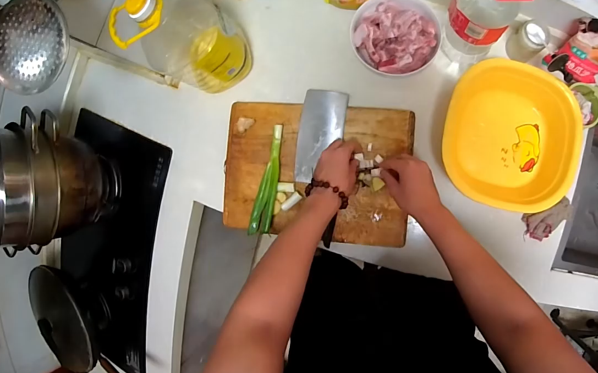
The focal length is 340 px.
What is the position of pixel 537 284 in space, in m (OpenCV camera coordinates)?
(0.514, 0.238, 0.597)

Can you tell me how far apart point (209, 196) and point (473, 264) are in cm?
59.3

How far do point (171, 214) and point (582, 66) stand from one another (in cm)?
101.5

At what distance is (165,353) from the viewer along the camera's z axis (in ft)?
2.821

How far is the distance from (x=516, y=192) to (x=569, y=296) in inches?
12.23

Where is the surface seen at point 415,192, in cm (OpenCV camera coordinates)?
(18.9, 1.0, 52.8)

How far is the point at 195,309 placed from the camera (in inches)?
39.19

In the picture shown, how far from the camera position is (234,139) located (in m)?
0.731

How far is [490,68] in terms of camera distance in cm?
51.4

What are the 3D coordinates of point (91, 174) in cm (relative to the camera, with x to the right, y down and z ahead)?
(-53.0, -1.6, 73.4)

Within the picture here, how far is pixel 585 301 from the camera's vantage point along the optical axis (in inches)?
22.16

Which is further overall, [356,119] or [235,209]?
[235,209]

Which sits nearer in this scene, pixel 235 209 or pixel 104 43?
pixel 104 43

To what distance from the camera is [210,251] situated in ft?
3.302

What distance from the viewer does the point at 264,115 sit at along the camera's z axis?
71.1 centimetres

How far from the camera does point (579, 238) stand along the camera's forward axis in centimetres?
74.1

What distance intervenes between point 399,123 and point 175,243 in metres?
0.618

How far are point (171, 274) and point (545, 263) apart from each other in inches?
35.80

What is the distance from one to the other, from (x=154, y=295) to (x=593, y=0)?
1.266 meters

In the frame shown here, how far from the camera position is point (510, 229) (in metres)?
0.608
